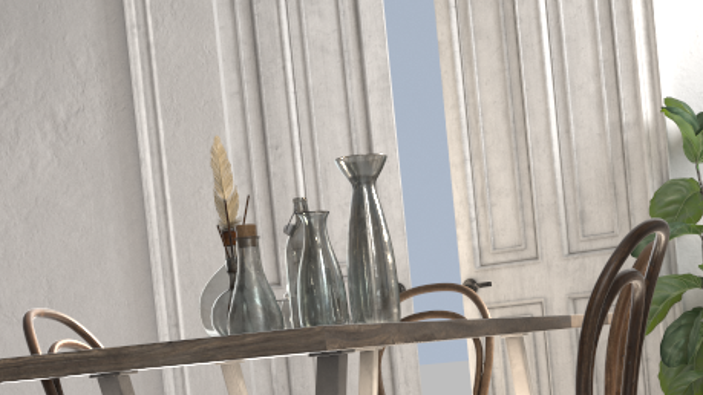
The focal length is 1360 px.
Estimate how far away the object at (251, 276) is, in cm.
245.7
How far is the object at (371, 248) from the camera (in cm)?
296.3
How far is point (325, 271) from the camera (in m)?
2.72
